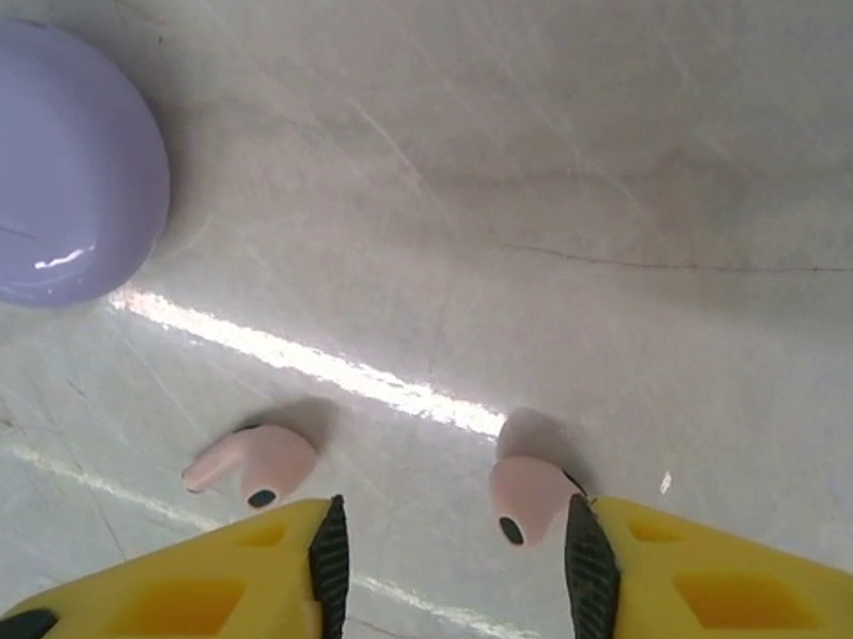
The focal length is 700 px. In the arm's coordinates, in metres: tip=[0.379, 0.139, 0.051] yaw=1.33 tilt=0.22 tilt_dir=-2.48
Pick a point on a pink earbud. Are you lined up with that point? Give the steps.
Pink earbud: pixel (528, 497)
Going straight down, the gripper lands at: (490, 392)
Error right in the picture: about 0.008 m
Error up in the picture: about -0.015 m
Picture right, in the arm's axes = (cos(yaw), sin(yaw)) = (cos(1.33), sin(1.33)) = (0.238, 0.971)
Picture up, in the arm's axes = (-sin(yaw), cos(yaw)) = (-0.971, 0.238)
Move = error right * picture right + error up * picture up = 0.008 * (0.238, 0.971) + (-0.015) * (-0.971, 0.238) = (0.016, 0.004) m
New position = tip + move = (0.379, 0.139) + (0.016, 0.004) = (0.395, 0.143) m
Distance to move = sqrt(0.016^2 + 0.004^2) = 0.016 m
Lined up (within 0.02 m)? 0.016 < 0.02, so yes
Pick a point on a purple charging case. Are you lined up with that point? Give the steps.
Purple charging case: pixel (22, 162)
Going straight down, the gripper lands at: (490, 392)
Error right in the picture: about -0.071 m
Error up in the picture: about 0.046 m
Picture right, in the arm's axes = (cos(yaw), sin(yaw)) = (cos(1.33), sin(1.33)) = (0.238, 0.971)
Picture up, in the arm's axes = (-sin(yaw), cos(yaw)) = (-0.971, 0.238)
Move = error right * picture right + error up * picture up = -0.071 * (0.238, 0.971) + 0.046 * (-0.971, 0.238) = (-0.062, -0.058) m
New position = tip + move = (0.379, 0.139) + (-0.062, -0.058) = (0.317, 0.081) m
Distance to move = sqrt((-0.062)^2 + (-0.058)^2) = 0.085 m
Lined up (within 0.02 m)? 0.085 >= 0.02, so no
